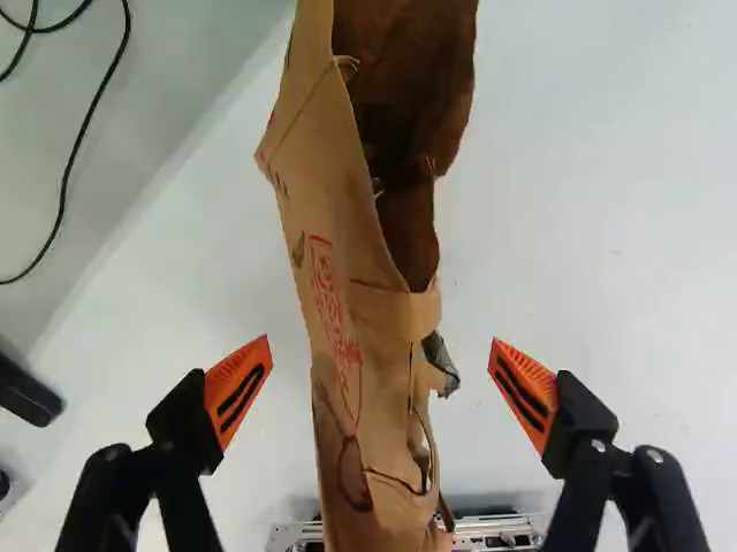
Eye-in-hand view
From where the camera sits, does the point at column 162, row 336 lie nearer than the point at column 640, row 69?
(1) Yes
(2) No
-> 2
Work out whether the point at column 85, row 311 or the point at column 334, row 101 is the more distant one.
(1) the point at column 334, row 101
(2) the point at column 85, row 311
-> 2
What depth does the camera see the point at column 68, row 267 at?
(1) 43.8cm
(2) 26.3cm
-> 1
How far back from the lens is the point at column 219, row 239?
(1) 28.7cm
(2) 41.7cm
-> 2
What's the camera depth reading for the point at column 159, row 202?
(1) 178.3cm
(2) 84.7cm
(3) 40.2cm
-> 3
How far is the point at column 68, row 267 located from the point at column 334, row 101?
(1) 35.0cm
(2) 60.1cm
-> 2
